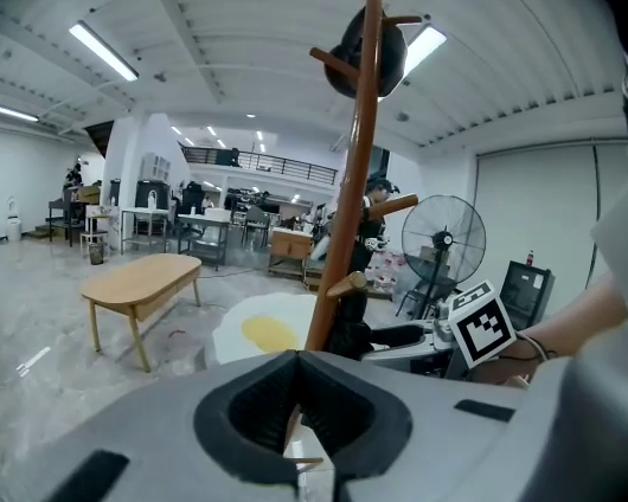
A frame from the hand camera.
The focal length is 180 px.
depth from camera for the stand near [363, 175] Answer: 8.6 in.
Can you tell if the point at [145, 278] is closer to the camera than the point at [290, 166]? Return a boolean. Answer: True
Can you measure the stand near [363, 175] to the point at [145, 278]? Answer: 49.0 in.
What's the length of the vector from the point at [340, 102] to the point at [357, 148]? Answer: 119.6 in.
